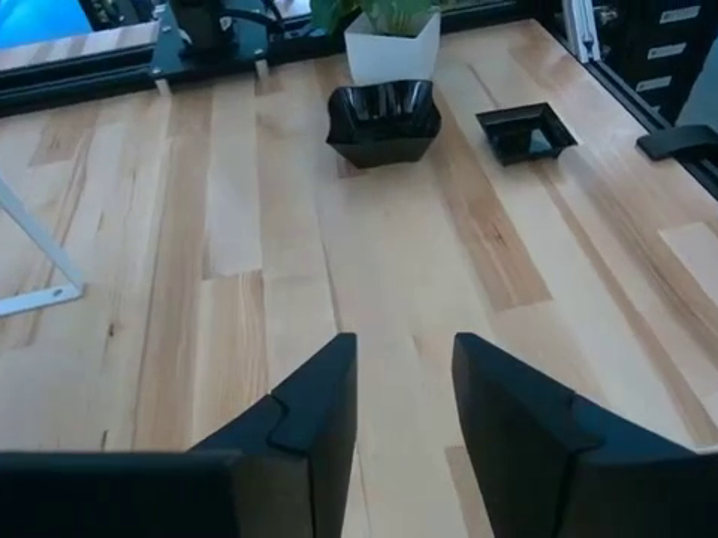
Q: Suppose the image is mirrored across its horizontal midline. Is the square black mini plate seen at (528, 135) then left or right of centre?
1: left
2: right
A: 2
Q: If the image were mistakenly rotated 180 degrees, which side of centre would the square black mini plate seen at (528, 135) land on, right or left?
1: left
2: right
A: 1
